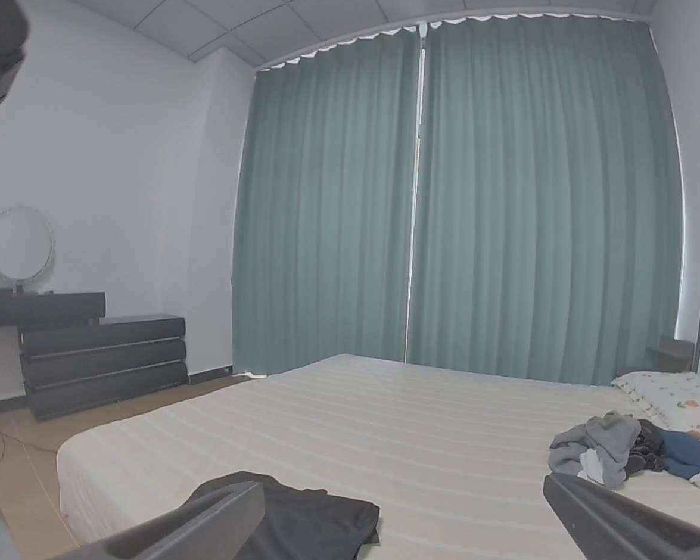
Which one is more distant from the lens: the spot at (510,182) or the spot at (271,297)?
The spot at (271,297)

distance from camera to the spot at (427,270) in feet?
Approx. 6.3 feet

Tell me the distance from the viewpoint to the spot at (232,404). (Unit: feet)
Approx. 3.1 feet

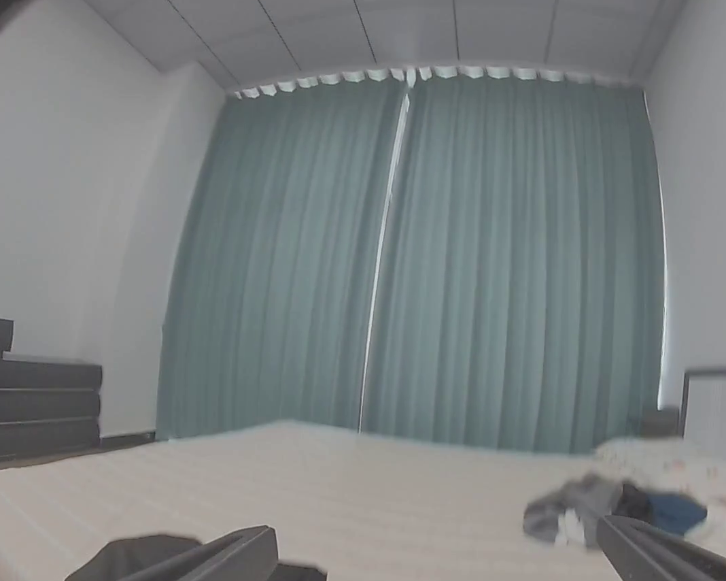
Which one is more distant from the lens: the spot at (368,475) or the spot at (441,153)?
The spot at (441,153)

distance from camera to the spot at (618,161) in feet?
Approx. 5.9 feet

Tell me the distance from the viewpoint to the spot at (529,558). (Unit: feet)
Approx. 1.5 feet

